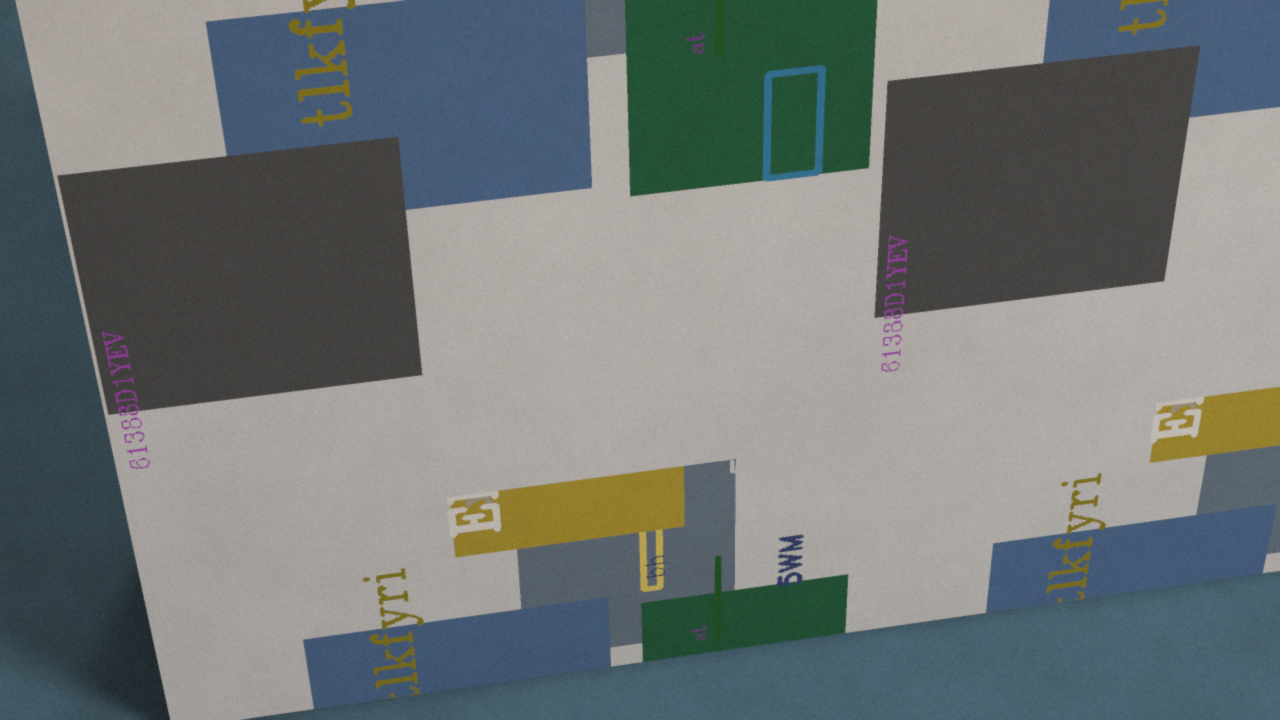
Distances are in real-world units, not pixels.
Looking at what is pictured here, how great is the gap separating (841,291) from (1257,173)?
0.070 meters

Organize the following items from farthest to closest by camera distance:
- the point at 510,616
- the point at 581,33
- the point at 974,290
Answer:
the point at 510,616
the point at 974,290
the point at 581,33

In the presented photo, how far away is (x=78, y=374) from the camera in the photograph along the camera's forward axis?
494mm

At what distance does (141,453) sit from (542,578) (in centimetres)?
7.4

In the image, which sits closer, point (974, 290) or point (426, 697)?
point (974, 290)

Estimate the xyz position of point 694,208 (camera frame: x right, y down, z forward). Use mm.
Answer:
(8, -23, 364)

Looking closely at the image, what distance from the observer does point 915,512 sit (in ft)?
1.359

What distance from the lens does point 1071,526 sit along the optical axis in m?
0.424

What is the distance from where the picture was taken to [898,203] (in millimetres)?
371

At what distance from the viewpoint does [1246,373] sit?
40.7cm

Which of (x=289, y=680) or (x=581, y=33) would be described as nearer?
(x=581, y=33)

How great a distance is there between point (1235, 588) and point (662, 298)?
13.6 cm

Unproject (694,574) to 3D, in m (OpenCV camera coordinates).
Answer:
(0.010, 0.038, 0.414)

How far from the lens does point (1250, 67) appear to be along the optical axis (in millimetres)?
366

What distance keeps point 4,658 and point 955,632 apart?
174 millimetres

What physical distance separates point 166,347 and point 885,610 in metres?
0.143

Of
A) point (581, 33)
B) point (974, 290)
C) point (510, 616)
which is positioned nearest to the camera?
point (581, 33)

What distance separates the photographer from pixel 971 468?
41.0 centimetres

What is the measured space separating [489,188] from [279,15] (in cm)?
4.4

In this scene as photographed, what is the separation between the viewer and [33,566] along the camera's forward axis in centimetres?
45.0

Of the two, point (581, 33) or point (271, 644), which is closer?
point (581, 33)

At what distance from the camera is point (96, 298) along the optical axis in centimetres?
35.5

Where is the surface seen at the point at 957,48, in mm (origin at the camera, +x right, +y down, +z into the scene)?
(48, -47, 354)
